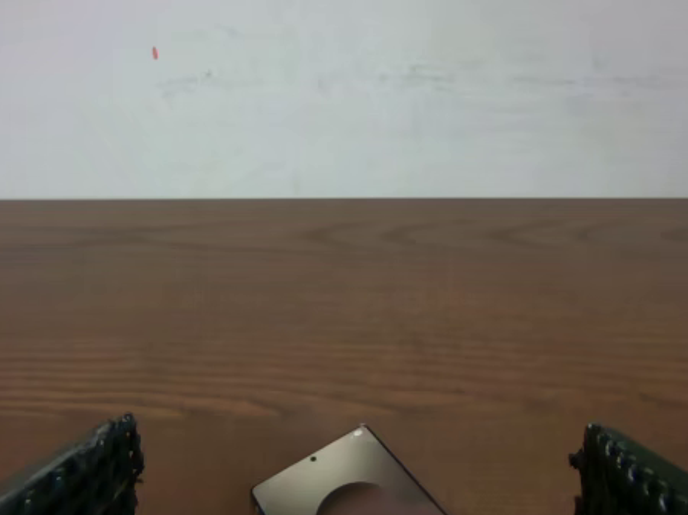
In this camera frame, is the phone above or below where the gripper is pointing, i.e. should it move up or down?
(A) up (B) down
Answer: B
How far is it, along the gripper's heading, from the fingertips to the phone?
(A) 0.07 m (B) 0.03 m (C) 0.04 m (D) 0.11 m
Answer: D
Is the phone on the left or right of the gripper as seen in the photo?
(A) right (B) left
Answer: B
